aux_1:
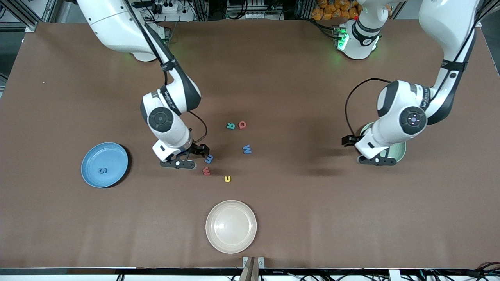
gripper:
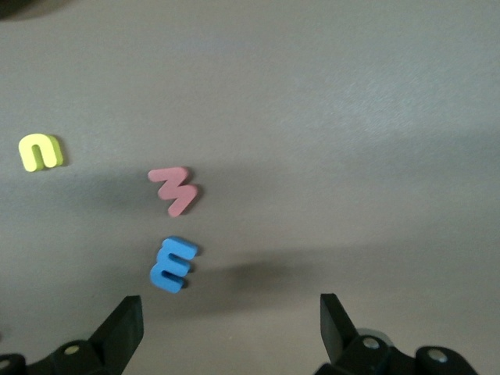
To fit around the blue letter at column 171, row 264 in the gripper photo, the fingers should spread twenty-five millimetres.
